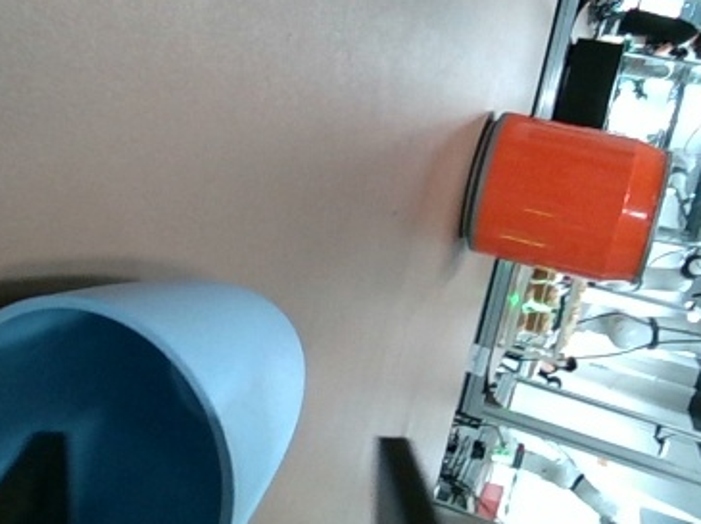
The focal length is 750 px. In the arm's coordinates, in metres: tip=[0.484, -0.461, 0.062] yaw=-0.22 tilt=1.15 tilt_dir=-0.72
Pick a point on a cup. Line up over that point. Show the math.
Cup: at (206, 379)
Spot straight below the gripper: (222, 494)
Error right in the image ~ 0.005 m (as if seen from straight overhead; perspective puts the point's pixel left of the landing spot)
Error up in the image ~ 0.029 m
Image right, in the arm's axes = (cos(yaw), sin(yaw)) = (cos(-0.22), sin(-0.22)) = (0.976, -0.218)
Image up, in the arm's axes = (-sin(yaw), cos(yaw)) = (0.218, 0.976)
Move = error right * image right + error up * image up = 0.005 * (0.976, -0.218) + 0.029 * (0.218, 0.976) = (0.011, 0.027) m
Target = tip + move = (0.484, -0.461) + (0.011, 0.027) = (0.495, -0.434) m
Length of the move = sqrt(0.011**2 + 0.027**2) = 0.029 m
Already lined up (within 0.02 m)? 0.029 >= 0.02, so no
